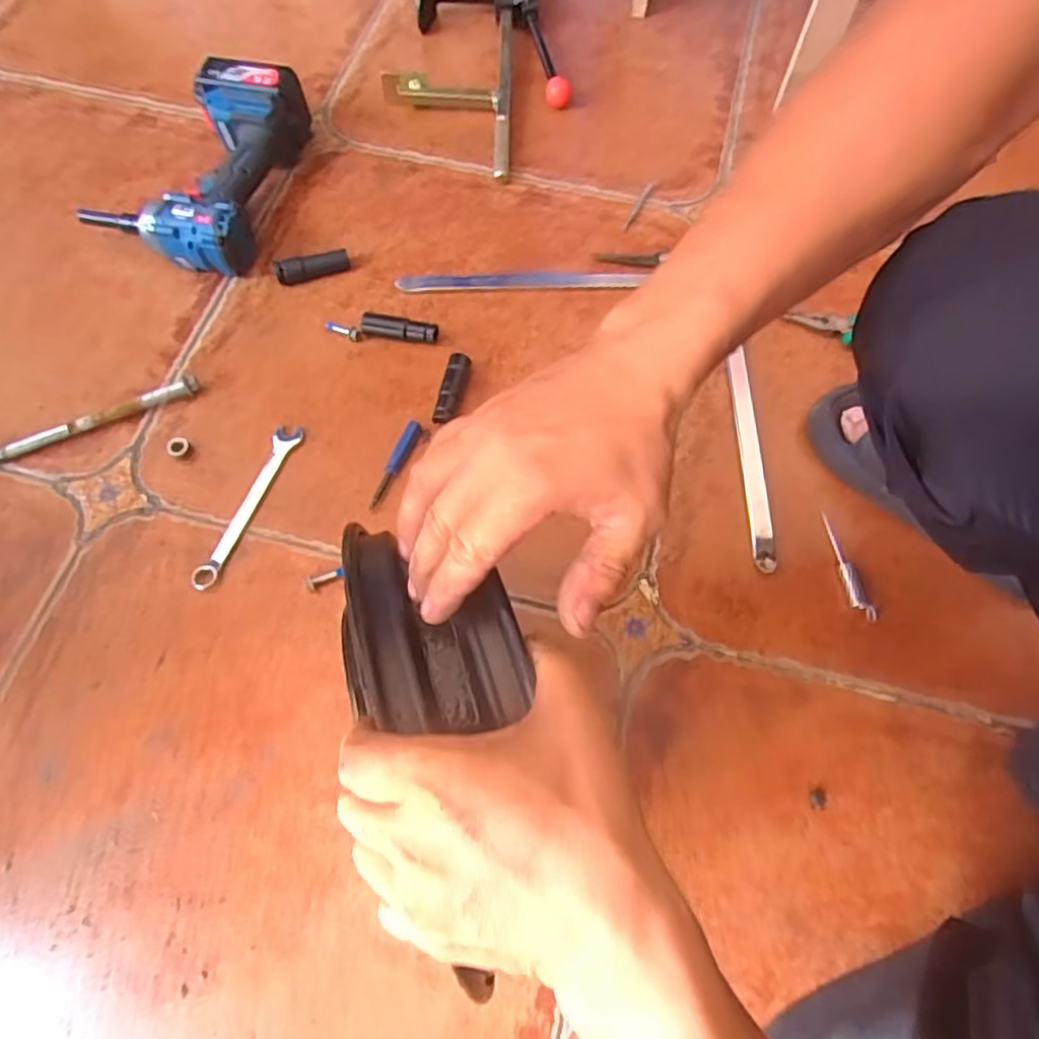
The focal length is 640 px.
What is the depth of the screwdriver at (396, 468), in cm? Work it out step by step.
Opposite edges: (419, 422), (370, 508)
Actual span across the view ~ 9.4 cm
Span in the image = sqrt((419 - 370)**2 + (508 - 422)**2) = 99 px
Depth = focal length * actual span / span in the image = 640 * 9.4 / 99 = 60.8 cm
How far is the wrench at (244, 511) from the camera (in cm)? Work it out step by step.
Opposite edges: (294, 428), (194, 589)
Actual span across the view ~ 17.5 cm
Span in the image = sqrt((294 - 194)**2 + (589 - 428)**2) = 190 px
Depth = focal length * actual span / span in the image = 640 * 17.5 / 190 = 58.9 cm
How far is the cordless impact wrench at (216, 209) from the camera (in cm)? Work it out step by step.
Opposite edges: (269, 62), (177, 265)
Actual span across the view ~ 24.9 cm
Span in the image = sqrt((269 - 177)**2 + (265 - 62)**2) = 223 px
Depth = focal length * actual span / span in the image = 640 * 24.9 / 223 = 71.5 cm
